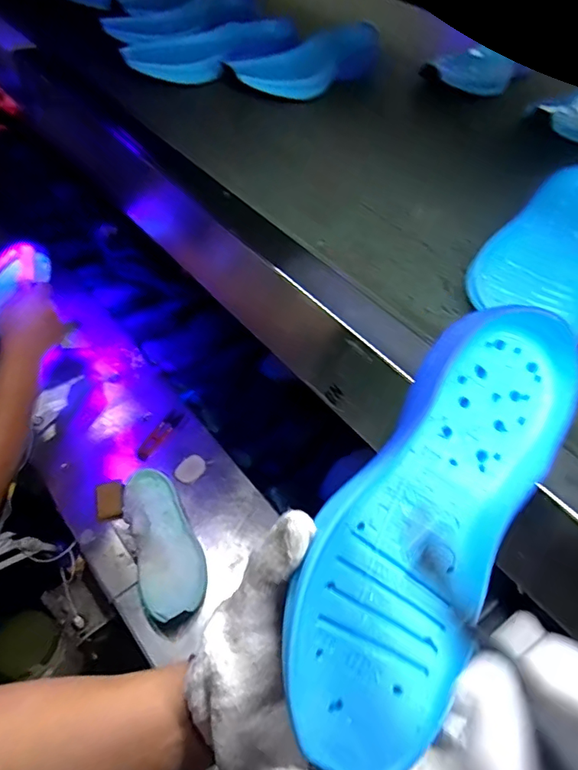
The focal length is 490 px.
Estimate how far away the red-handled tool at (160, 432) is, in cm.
76.3
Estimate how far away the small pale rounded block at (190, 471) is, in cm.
72.7
